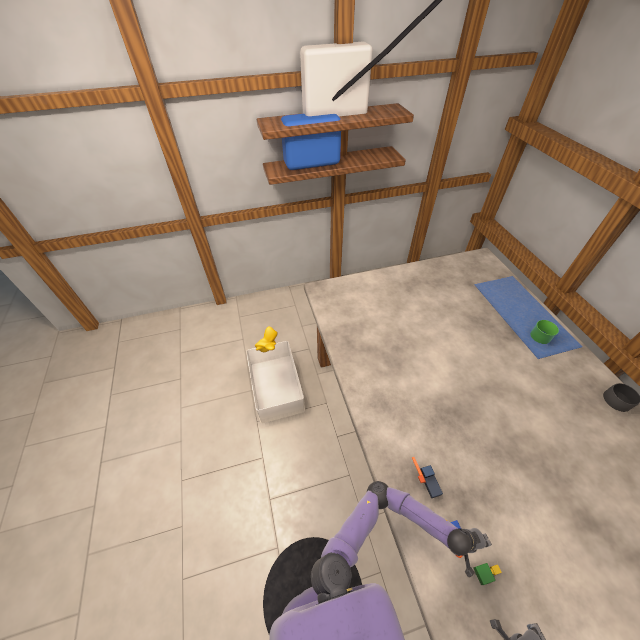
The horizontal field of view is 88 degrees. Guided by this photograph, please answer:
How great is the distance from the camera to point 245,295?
3.41 meters

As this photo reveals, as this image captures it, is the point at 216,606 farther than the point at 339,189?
No

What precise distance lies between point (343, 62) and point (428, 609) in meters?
2.76

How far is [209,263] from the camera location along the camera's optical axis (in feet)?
9.63

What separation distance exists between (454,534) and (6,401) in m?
3.33

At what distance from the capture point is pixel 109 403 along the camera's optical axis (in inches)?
103.56

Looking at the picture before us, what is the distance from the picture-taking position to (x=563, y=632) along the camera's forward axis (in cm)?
113.4

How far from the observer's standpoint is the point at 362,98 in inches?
87.51

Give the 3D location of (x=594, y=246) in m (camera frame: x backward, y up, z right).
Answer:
(-2.370, 0.524, 1.956)

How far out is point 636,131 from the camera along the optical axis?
81.88 inches

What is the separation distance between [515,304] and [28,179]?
326.0 cm

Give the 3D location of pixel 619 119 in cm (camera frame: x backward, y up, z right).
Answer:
(-215.4, 129.8, 193.9)

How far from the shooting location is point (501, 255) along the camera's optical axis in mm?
3403

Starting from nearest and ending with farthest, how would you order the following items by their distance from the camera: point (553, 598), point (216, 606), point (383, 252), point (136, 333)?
1. point (553, 598)
2. point (216, 606)
3. point (136, 333)
4. point (383, 252)

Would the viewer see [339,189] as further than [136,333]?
No

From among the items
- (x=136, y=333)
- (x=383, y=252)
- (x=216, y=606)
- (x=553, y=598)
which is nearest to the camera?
(x=553, y=598)

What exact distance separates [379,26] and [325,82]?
488 mm

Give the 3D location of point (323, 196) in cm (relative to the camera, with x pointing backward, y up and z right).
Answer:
(-285.1, 105.8, 3.0)

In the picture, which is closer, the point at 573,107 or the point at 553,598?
the point at 553,598

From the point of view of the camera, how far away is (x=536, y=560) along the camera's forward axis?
1265mm

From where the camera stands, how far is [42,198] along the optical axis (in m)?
2.28

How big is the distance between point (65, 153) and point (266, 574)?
9.394 feet

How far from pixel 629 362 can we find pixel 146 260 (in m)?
3.72
